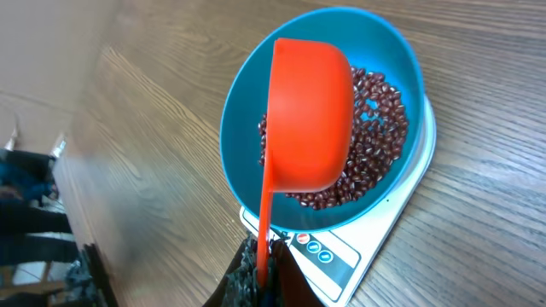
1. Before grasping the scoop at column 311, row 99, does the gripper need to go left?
Nope.
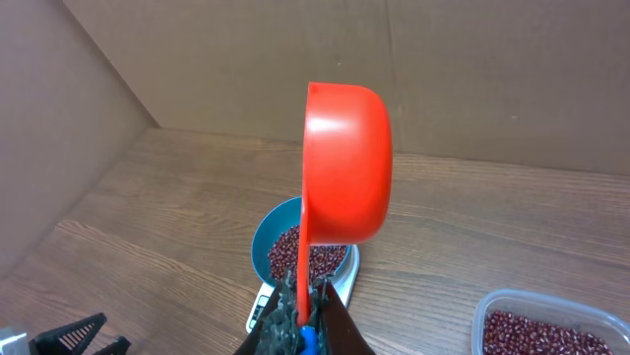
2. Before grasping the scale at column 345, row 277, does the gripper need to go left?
Nope.
